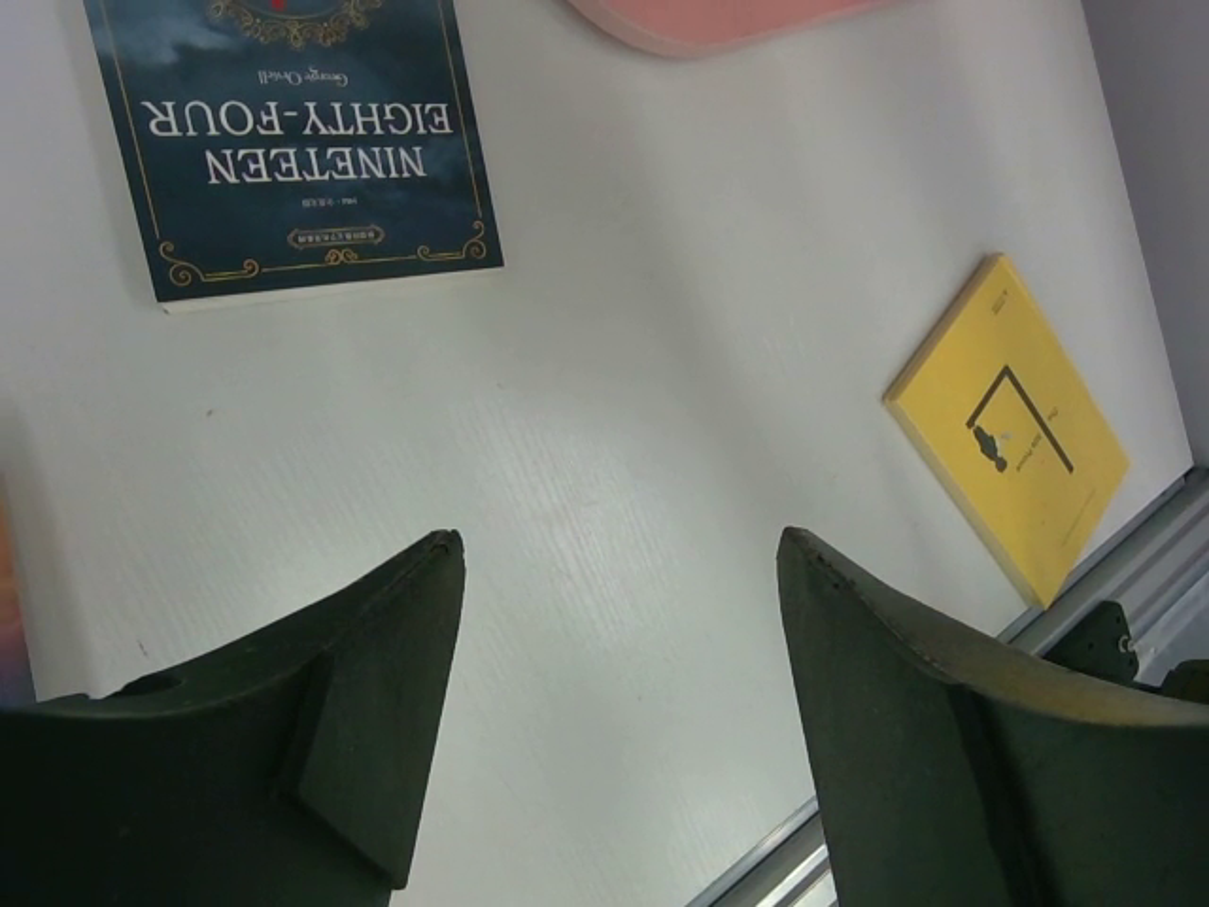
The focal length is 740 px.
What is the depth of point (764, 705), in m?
0.44
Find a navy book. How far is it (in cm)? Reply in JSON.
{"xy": [293, 142], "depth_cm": 30.5}
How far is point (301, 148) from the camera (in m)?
0.31
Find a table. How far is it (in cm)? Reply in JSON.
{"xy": [622, 284], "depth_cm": 39.4}
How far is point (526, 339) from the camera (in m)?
0.37
